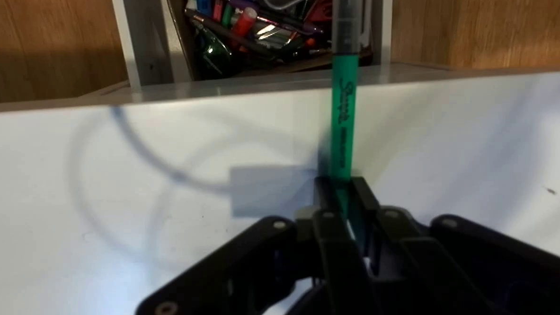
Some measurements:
point x=391, y=135 distance from lens ... 0.17 m
d(point x=422, y=134, point x=286, y=211) ... 0.08 m
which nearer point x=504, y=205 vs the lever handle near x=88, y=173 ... Not in view
pixel of the green pen ... x=343, y=118
